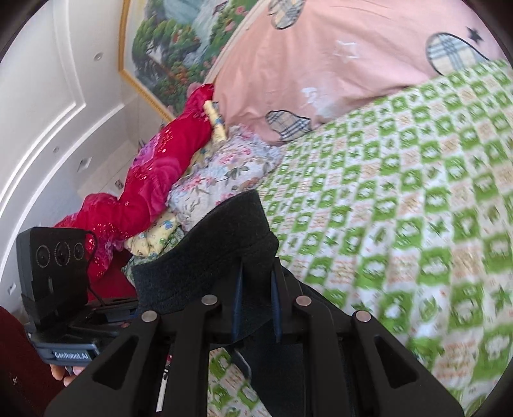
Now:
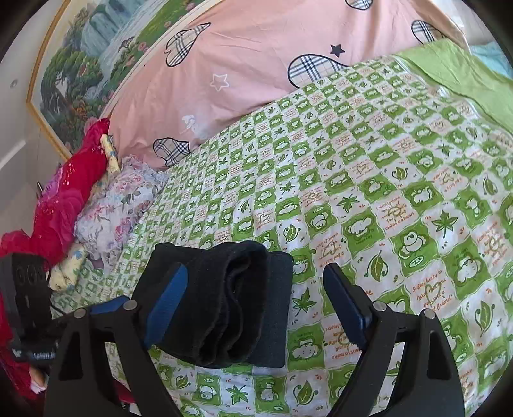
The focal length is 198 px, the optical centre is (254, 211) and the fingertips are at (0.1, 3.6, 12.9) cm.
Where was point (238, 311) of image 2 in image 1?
out of view
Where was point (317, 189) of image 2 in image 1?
[473, 250]
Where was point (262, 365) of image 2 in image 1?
out of view
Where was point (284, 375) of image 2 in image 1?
out of view
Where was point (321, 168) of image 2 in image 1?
[480, 213]
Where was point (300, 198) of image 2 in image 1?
[452, 254]
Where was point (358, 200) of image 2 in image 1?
out of view
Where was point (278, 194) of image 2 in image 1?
[425, 234]
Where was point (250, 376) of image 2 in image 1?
out of view
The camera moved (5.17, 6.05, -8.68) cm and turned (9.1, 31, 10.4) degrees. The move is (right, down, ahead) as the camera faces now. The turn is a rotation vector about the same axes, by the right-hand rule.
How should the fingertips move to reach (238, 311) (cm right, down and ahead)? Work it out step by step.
Same point in image 1: out of view, so can't triangulate
Depth by eye ~ 14.5 cm
Right of the camera ~ -1.2 cm
Down from the camera ~ 8.0 cm
From the fingertips = (right, down, depth) - fingertips = (-1.2, 8.0, 14.5) - (0.1, 3.6, 12.9) = (-1.3, 4.4, 1.6) cm
Between the fingers? no
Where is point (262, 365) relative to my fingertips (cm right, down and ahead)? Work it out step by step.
Same point in image 1: out of view, so can't triangulate
Depth by eye ~ 13.5 cm
Right of the camera ~ 0.7 cm
Down from the camera ~ 13.5 cm
From the fingertips = (right, down, depth) - fingertips = (0.7, 13.5, 13.5) - (0.1, 3.6, 12.9) = (0.6, 9.9, 0.6) cm
Between the fingers? no
